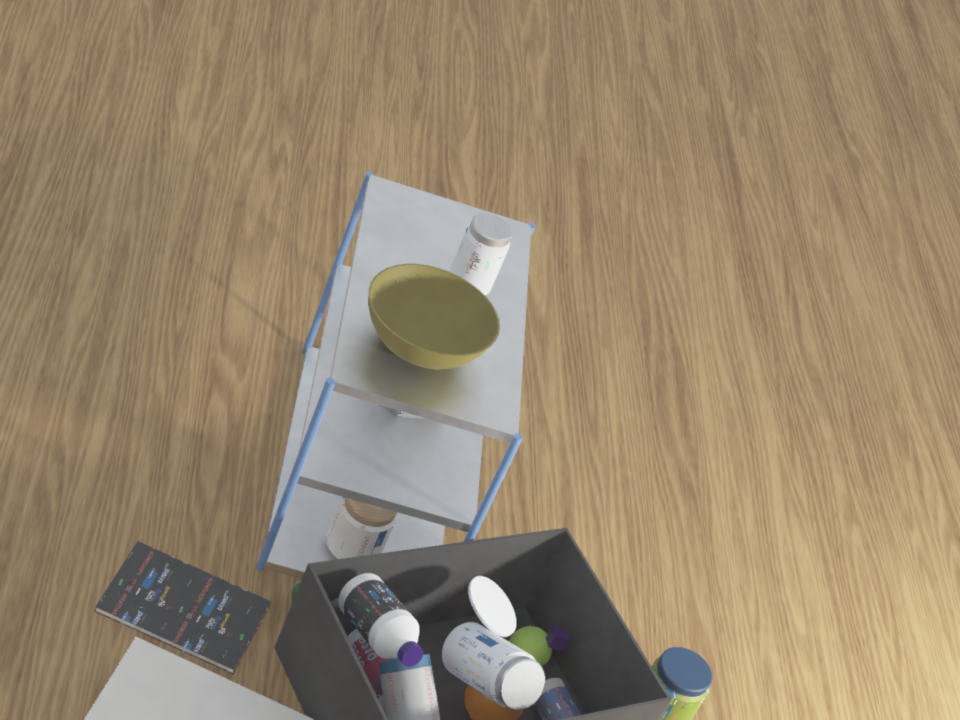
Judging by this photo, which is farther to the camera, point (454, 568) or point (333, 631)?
point (454, 568)

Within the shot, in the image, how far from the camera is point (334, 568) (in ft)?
7.70

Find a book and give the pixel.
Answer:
(183,607)

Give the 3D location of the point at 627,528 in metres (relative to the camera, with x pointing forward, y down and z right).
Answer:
(2.834, 0.261, 0.229)

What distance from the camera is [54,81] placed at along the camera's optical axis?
3214 millimetres

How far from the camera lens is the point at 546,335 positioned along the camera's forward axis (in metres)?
3.14

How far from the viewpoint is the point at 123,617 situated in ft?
7.76

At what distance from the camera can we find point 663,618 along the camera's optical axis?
8.894 ft

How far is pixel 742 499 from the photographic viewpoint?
2.98 meters

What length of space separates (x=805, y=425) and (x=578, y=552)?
825mm

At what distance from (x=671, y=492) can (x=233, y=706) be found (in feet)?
3.01

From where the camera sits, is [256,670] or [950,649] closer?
[256,670]

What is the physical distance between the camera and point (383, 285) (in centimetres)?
241.1

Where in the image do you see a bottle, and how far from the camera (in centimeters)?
[381,619], 227.6 centimeters

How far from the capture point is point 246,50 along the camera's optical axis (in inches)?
137.64

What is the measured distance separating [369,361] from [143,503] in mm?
422

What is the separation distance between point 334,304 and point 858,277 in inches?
52.48

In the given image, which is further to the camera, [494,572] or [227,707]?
[494,572]

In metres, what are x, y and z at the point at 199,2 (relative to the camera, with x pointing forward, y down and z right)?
(3.569, -0.699, -0.548)
